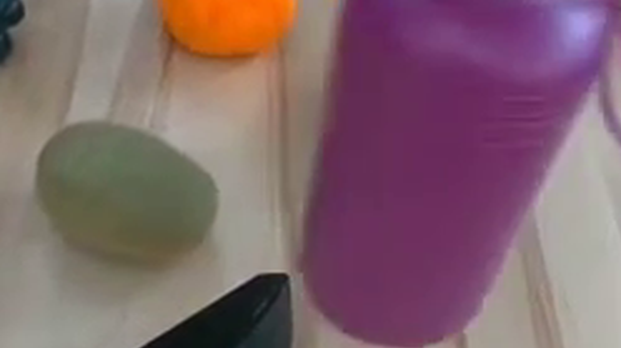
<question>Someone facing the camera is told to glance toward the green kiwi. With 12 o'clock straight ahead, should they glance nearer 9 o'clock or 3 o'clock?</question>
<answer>3 o'clock</answer>
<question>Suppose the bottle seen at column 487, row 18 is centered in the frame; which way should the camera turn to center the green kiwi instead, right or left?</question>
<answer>left</answer>
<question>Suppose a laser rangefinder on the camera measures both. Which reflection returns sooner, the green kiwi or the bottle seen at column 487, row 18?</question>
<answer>the bottle</answer>
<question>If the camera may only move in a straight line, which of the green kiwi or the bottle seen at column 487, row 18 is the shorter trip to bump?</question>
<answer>the bottle</answer>
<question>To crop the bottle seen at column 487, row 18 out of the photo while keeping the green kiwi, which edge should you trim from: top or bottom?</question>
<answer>top</answer>
